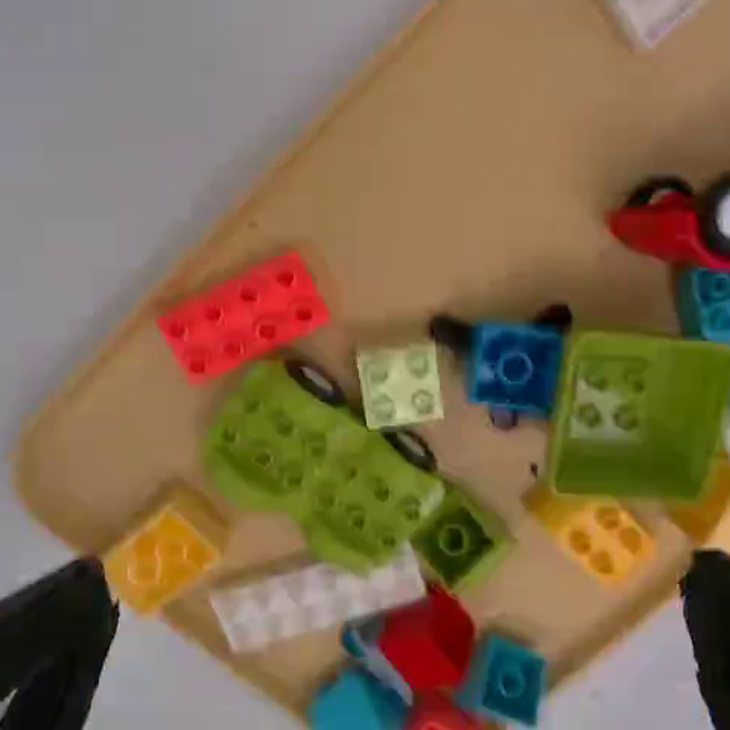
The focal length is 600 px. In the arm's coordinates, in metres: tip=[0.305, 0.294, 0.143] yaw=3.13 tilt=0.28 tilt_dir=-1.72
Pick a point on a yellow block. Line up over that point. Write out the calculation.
Yellow block: pixel (595, 531)
Going straight down, the gripper lands at: (385, 388)
Offset right in the image ≈ 0.093 m
Offset up in the image ≈ -0.067 m
Image right, in the arm's axes = (cos(yaw), sin(yaw)) = (cos(3.13), sin(3.13)) = (-1.000, 0.012)
Image up, in the arm's axes = (-sin(yaw), cos(yaw)) = (-0.012, -1.000)
Move = offset right × image right + offset up × image up = 0.093 × (-1.000, 0.012) + (-0.067) × (-0.012, -1.000) = (-0.092, 0.068) m
New position = tip + move = (0.305, 0.294) + (-0.092, 0.068) = (0.213, 0.362) m
Length of the move = √((-0.092)² + 0.068²) = 0.114 m
Lined up to begin with (within 0.02 m)? 0.114 ≥ 0.02, so no
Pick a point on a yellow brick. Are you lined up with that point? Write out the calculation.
Yellow brick: pixel (163, 558)
Going straight down, the gripper lands at: (385, 388)
Offset right in the image ≈ -0.097 m
Offset up in the image ≈ -0.074 m
Image right, in the arm's axes = (cos(yaw), sin(yaw)) = (cos(3.13), sin(3.13)) = (-1.000, 0.012)
Image up, in the arm's axes = (-sin(yaw), cos(yaw)) = (-0.012, -1.000)
Move = offset right × image right + offset up × image up = -0.097 × (-1.000, 0.012) + (-0.074) × (-0.012, -1.000) = (0.098, 0.073) m
New position = tip + move = (0.305, 0.294) + (0.098, 0.073) = (0.403, 0.367) m
Length of the move = √(0.098² + 0.073²) = 0.122 m
Lined up (within 0.02 m)? 0.122 ≥ 0.02, so no
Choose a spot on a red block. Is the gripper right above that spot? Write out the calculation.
Red block: pixel (271, 304)
Going straight down, the gripper lands at: (385, 388)
Offset right in the image ≈ -0.045 m
Offset up in the image ≈ 0.034 m
Image right, in the arm's axes = (cos(yaw), sin(yaw)) = (cos(3.13), sin(3.13)) = (-1.000, 0.012)
Image up, in the arm's axes = (-sin(yaw), cos(yaw)) = (-0.012, -1.000)
Move = offset right × image right + offset up × image up = -0.045 × (-1.000, 0.012) + 0.034 × (-0.012, -1.000) = (0.045, -0.035) m
New position = tip + move = (0.305, 0.294) + (0.045, -0.035) = (0.350, 0.259) m
Length of the move = √(0.045² + (-0.035)²) = 0.057 m
Lined up (within 0.02 m)? 0.057 ≥ 0.02, so no
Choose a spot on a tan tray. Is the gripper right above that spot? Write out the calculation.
Tan tray: pixel (453, 189)
Going straight down, the gripper lands at: (385, 388)
Offset right in the image ≈ 0.029 m
Offset up in the image ≈ 0.081 m
Image right, in the arm's axes = (cos(yaw), sin(yaw)) = (cos(3.13), sin(3.13)) = (-1.000, 0.012)
Image up, in the arm's axes = (-sin(yaw), cos(yaw)) = (-0.012, -1.000)
Move = offset right × image right + offset up × image up = 0.029 × (-1.000, 0.012) + 0.081 × (-0.012, -1.000) = (-0.030, -0.081) m
New position = tip + move = (0.305, 0.294) + (-0.030, -0.081) = (0.275, 0.213) m
Length of the move = √((-0.030)² + (-0.081)²) = 0.086 m
Lined up (within 0.02 m)? 0.086 ≥ 0.02, so no
